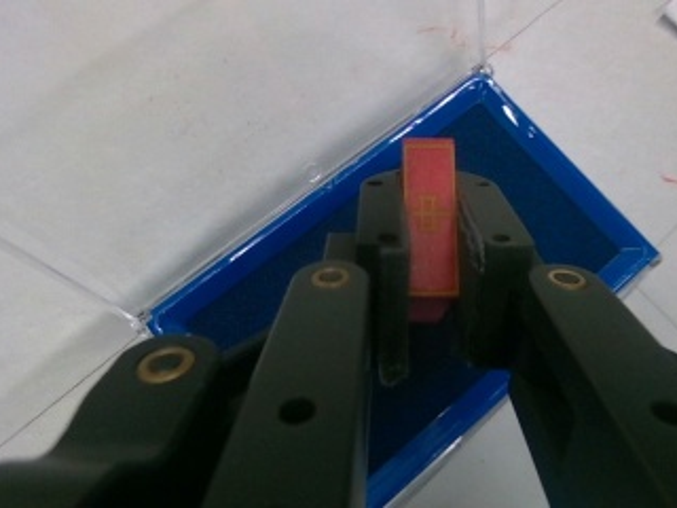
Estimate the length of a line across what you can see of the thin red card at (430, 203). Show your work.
True size ~ 4.3 cm
Opposite edges: (430, 138), (430, 320)
Size in pixels = 320 - 138 = 182 px
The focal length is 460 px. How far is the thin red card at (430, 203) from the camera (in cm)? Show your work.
Depth = focal length * true size / size in pixels = 460 * 4.3 / 182 = 10.9 cm
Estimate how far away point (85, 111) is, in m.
0.16
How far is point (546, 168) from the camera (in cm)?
14.7
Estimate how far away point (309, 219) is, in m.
0.14
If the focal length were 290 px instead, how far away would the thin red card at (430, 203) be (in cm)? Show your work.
Depth = focal length * true size / size in pixels = 290 * 4.3 / 182 = 6.9 cm
